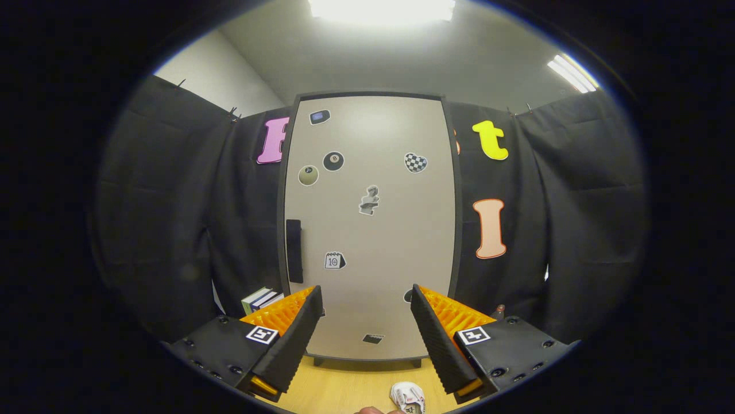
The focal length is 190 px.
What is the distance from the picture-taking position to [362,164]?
35.4 cm

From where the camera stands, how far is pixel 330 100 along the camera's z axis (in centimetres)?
35.9

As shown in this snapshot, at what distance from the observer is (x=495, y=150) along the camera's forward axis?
733mm

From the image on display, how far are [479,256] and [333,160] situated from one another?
0.760 m

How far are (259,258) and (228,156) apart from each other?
0.733 metres

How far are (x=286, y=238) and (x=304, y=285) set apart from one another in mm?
121

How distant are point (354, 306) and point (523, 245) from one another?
850mm

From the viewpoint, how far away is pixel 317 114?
14.08 inches

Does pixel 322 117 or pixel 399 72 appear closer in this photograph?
pixel 322 117

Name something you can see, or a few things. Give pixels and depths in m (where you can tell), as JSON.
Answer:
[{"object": "wooden bench", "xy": [350, 384]}, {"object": "dark vertical handle", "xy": [293, 251], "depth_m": 0.334}, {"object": "shoe cabinet", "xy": [367, 241], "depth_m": 0.351}, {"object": "small white shoe", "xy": [407, 398]}]

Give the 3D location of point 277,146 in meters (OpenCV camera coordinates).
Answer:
(-0.511, -0.383, 0.839)

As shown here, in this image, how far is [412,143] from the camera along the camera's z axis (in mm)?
356

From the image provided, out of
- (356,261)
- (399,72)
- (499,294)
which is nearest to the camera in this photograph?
(356,261)

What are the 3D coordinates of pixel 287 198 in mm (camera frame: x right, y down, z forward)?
(-172, -25, 348)

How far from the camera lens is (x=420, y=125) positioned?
35.8 centimetres

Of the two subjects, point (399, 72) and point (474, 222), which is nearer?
point (474, 222)

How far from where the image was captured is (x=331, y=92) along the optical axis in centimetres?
35.8

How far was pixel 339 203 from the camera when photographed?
351 millimetres
